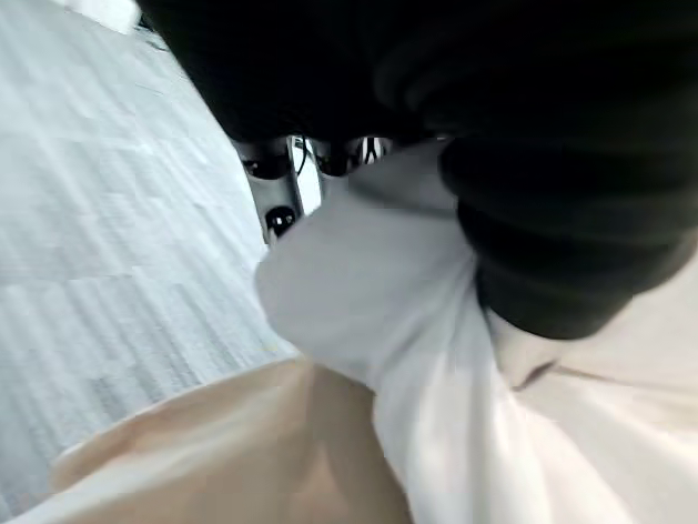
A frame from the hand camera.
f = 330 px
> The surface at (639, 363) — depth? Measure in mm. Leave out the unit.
85
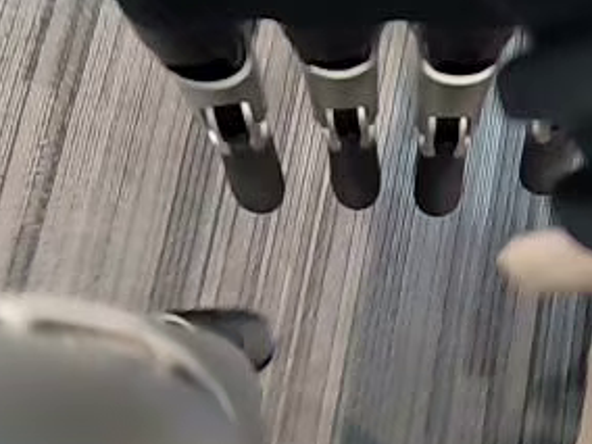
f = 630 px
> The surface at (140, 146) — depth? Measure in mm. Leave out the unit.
555
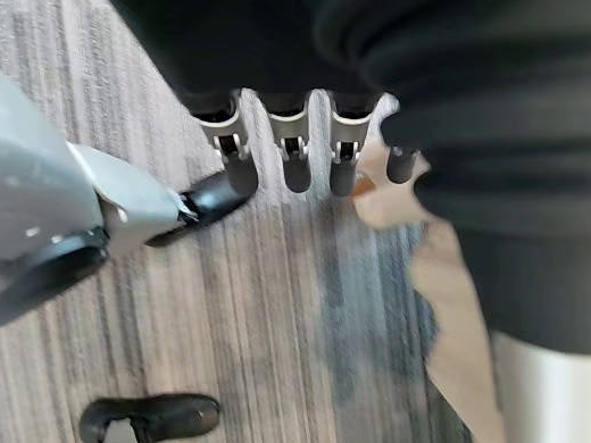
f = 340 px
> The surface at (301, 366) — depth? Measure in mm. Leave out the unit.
574
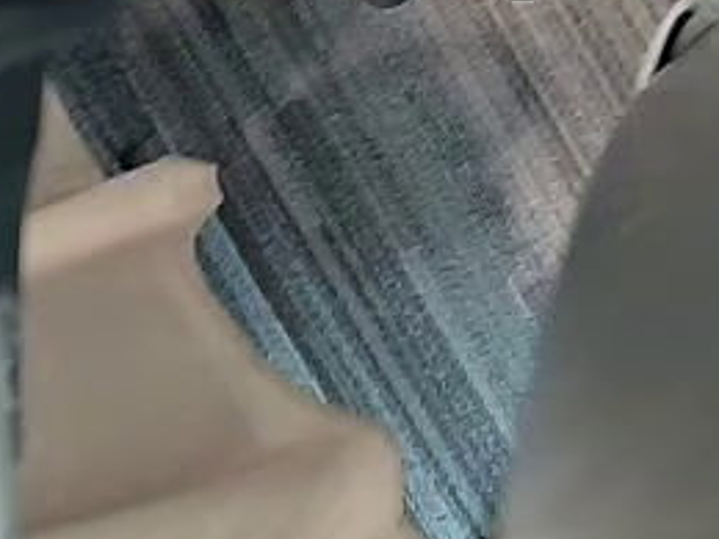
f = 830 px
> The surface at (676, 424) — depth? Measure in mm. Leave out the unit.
111
